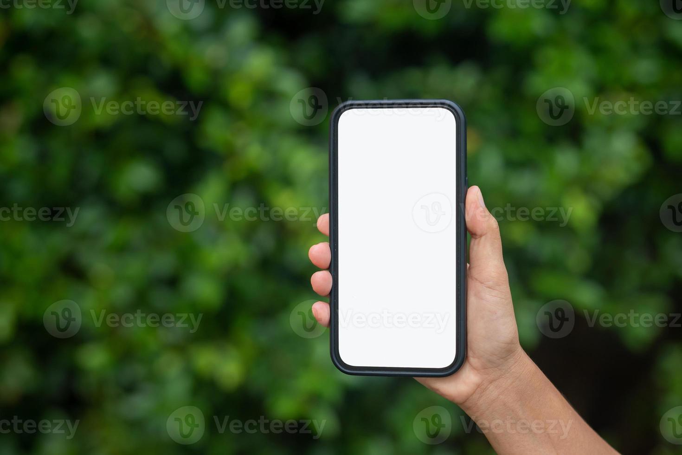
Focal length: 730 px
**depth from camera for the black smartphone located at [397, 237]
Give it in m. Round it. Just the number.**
0.41

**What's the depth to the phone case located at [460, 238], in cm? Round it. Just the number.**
41

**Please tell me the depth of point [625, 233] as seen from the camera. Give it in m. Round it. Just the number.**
0.61

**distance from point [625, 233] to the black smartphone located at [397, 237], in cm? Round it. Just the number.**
29

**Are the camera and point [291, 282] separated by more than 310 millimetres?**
yes

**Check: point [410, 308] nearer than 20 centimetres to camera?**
no

